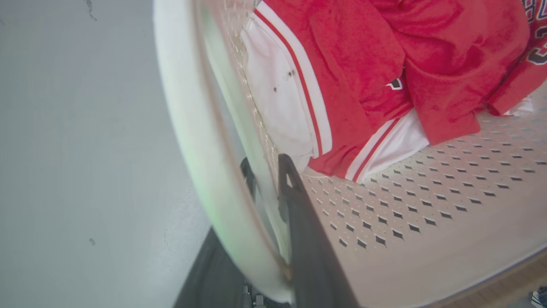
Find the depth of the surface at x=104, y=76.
363 mm
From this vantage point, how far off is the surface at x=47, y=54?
350 mm
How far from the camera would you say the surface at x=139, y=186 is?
387 mm
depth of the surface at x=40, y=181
374 mm
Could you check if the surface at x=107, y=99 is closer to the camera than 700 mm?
Yes
